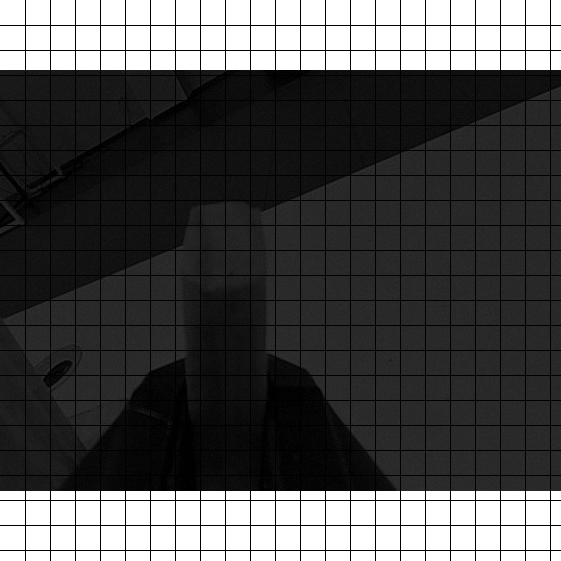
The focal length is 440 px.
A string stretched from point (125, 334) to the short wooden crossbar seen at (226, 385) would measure 296 mm.
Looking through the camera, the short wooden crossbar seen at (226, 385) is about 67 mm away.
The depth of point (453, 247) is 262 mm.
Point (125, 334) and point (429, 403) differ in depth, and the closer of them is point (429, 403).
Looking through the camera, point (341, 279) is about 281 mm away.
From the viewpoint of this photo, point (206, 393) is 67 mm away.
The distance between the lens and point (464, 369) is 197 mm.
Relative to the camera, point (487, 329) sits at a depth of 209 mm.
